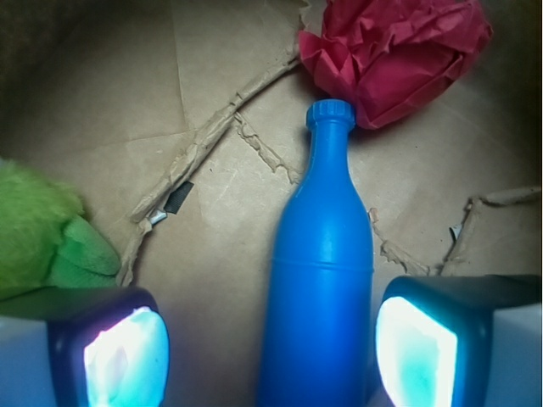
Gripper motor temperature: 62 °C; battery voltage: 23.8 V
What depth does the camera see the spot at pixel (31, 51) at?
Around 4.5 in.
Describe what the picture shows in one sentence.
A blue bottle lies on a torn brown paper or cardboard surface between two gripper fingers, with a crumpled red wad near its cap and a fuzzy green object off to the left.
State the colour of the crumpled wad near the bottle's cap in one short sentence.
The crumpled wad is red.
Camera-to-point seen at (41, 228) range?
Around 3.1 in.
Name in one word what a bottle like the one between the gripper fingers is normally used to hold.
Liquid
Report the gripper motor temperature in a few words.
It is 62 °C.
